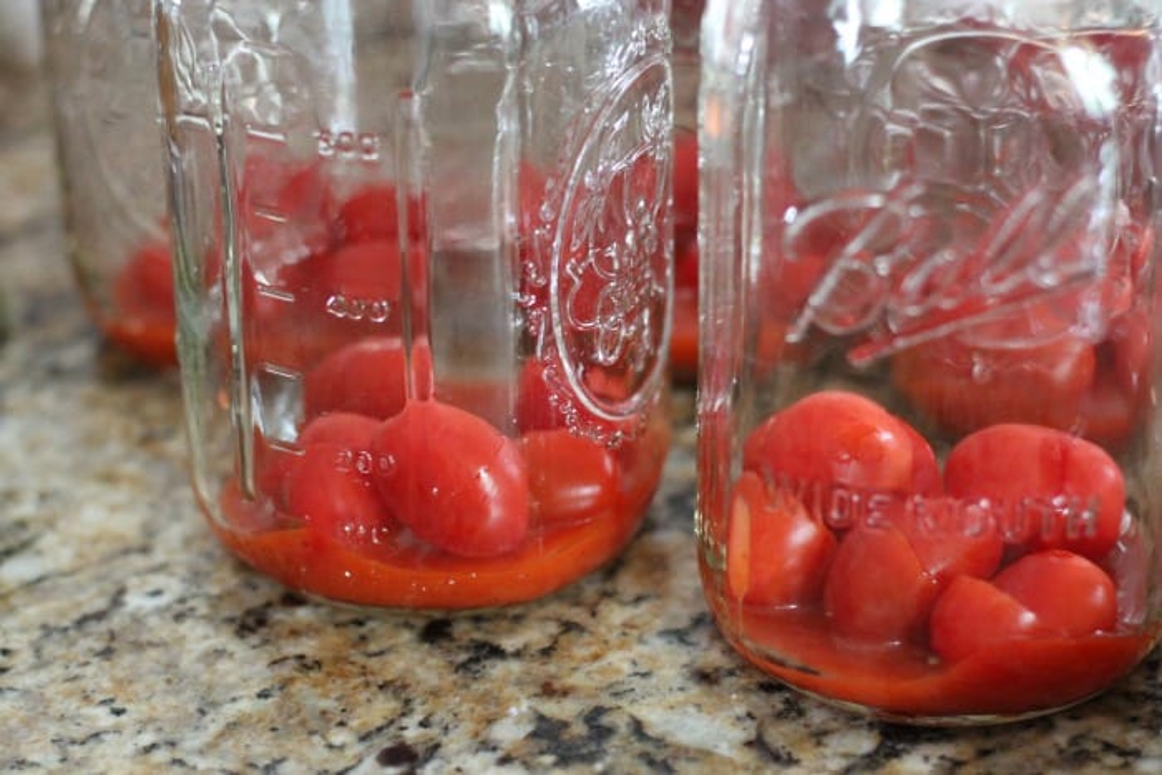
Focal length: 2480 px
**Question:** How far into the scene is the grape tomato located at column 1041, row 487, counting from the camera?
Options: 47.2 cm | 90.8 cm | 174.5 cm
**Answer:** 47.2 cm

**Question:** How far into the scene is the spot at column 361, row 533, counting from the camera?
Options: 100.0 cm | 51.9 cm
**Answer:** 51.9 cm

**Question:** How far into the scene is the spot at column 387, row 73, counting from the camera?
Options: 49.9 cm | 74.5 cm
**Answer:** 49.9 cm

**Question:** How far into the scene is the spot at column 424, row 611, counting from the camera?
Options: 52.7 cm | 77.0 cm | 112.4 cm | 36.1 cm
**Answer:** 52.7 cm

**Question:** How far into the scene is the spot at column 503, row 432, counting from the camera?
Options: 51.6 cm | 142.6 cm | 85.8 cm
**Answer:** 51.6 cm

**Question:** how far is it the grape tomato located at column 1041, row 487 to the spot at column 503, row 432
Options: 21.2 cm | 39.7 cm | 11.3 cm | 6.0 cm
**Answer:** 11.3 cm

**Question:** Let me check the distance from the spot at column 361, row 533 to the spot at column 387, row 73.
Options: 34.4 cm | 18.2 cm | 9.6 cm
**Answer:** 9.6 cm

